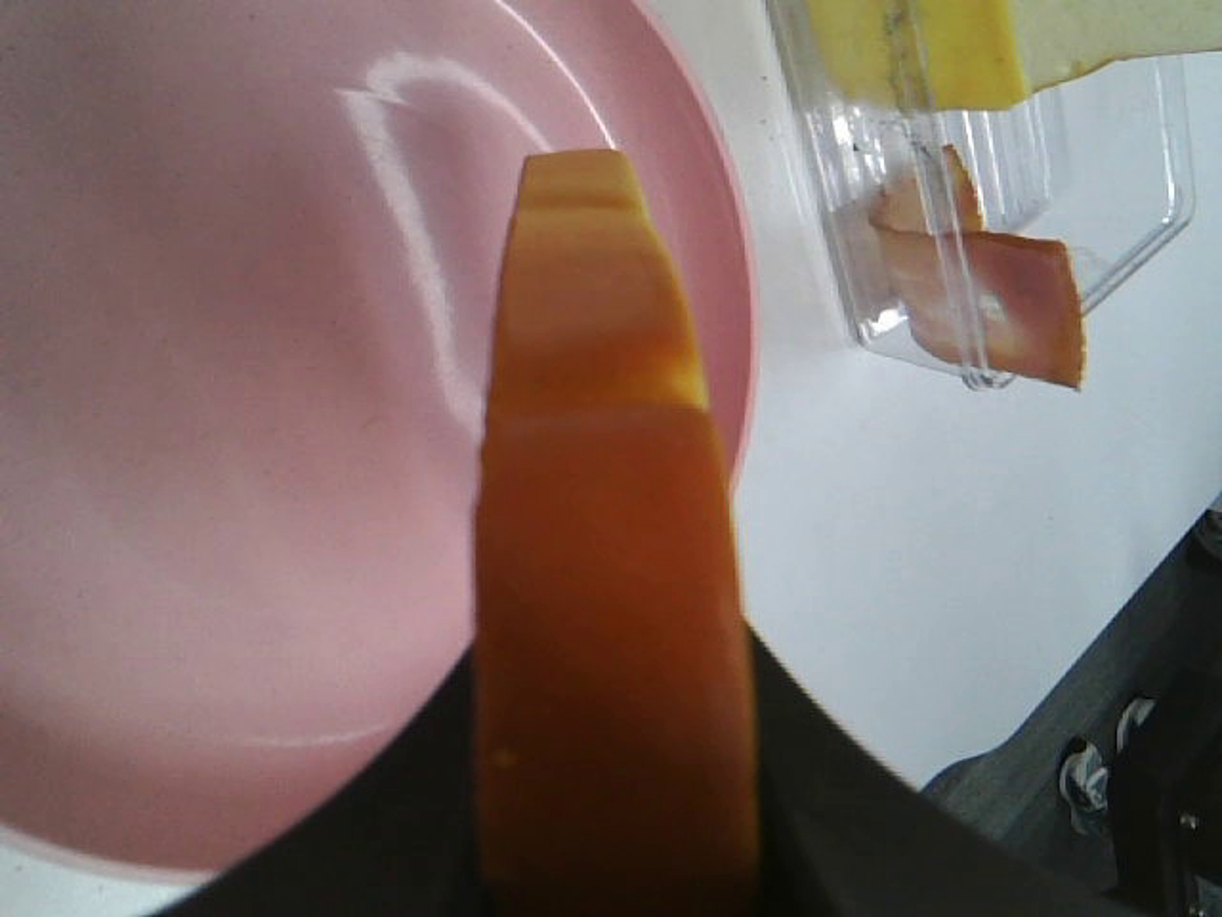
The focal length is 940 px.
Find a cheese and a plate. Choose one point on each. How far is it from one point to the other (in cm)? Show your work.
Cheese: pixel (617, 803), depth ≈ 6.4 cm
Plate: pixel (256, 195), depth ≈ 20.2 cm
Offset across the image ≈ 10.5 cm
Depth offset = 20.2 - 6.4 = 13.8 cm
Straight-line distance = sqrt(offset across the image^2 + depth offset^2) = sqrt(10.5^2 + 13.8^2) = 17.3 cm
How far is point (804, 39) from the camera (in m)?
0.285
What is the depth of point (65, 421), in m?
0.186
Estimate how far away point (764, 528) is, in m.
0.315
